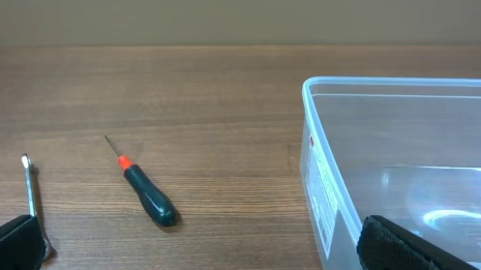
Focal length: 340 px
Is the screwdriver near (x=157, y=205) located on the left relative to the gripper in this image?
yep
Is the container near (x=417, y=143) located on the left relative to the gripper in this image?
nope
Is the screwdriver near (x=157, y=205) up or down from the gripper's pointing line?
down
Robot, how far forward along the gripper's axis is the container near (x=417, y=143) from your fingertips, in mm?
around 211mm
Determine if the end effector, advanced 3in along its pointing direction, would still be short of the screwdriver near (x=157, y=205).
yep
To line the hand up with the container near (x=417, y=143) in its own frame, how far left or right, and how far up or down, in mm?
211mm to the right / 99mm down
